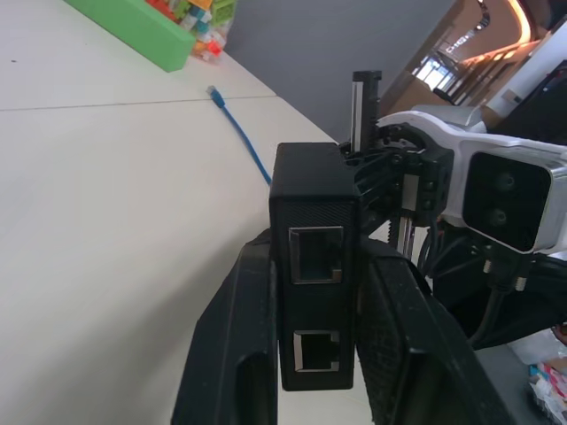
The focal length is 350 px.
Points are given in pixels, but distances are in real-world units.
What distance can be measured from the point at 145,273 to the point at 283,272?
0.567ft

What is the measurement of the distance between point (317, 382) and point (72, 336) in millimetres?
142

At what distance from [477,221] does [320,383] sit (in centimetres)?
11.8

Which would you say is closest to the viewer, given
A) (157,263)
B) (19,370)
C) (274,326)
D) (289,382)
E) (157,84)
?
(274,326)

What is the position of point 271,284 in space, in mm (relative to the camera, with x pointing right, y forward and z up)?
(-2, 73, -15)

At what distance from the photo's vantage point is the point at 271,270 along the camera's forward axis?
77mm

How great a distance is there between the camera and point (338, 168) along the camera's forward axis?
0.313 ft

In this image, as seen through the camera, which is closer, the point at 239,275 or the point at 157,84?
the point at 239,275

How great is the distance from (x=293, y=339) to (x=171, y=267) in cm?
17.7

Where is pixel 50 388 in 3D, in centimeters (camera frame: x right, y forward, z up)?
(-10.2, 15.1, -7.7)

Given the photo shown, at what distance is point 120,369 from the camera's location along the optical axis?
0.175 meters

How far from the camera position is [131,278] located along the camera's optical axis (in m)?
0.218

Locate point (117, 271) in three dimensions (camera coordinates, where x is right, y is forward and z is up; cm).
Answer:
(-10.3, 21.6, -3.6)

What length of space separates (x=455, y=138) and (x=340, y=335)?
130mm

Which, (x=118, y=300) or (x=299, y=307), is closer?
(x=299, y=307)

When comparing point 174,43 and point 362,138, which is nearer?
point 362,138

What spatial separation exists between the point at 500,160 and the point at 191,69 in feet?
1.729

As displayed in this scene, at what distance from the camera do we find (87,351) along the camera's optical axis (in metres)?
0.172

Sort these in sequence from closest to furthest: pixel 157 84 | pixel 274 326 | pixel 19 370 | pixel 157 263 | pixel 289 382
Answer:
pixel 274 326
pixel 289 382
pixel 19 370
pixel 157 263
pixel 157 84

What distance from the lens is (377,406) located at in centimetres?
7.1

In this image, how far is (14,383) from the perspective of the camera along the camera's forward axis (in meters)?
0.145

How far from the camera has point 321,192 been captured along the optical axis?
80 millimetres

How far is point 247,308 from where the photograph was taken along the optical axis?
0.065 m
